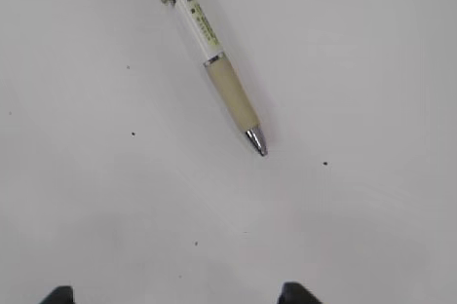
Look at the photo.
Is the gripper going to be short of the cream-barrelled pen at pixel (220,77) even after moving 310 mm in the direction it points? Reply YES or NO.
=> NO
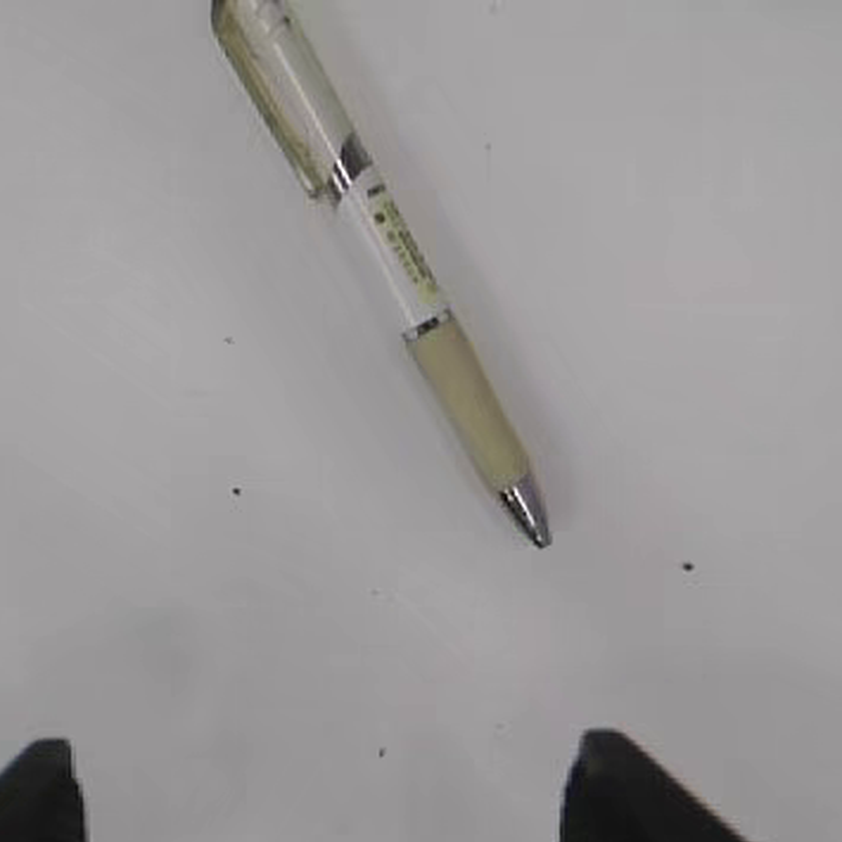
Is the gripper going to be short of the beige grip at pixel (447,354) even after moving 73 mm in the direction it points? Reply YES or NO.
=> YES
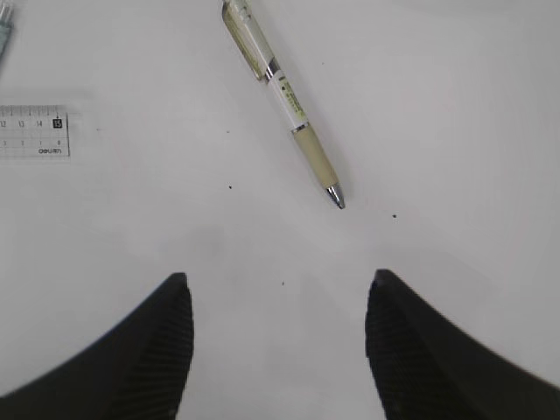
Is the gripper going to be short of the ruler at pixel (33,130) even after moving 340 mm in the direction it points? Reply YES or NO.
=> NO
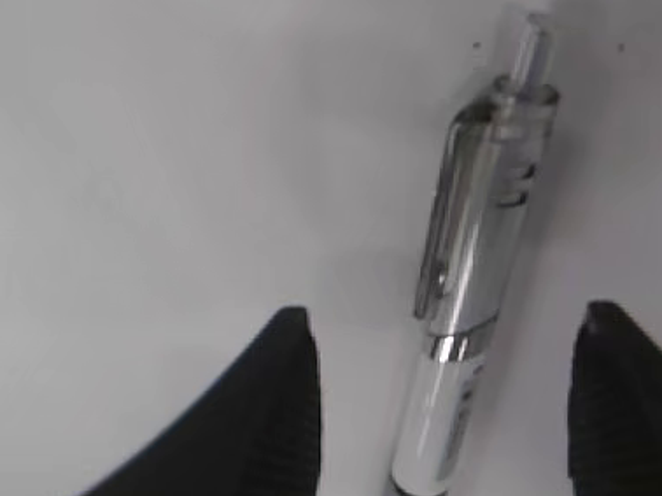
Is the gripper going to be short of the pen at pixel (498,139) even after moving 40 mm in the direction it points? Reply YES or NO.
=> NO
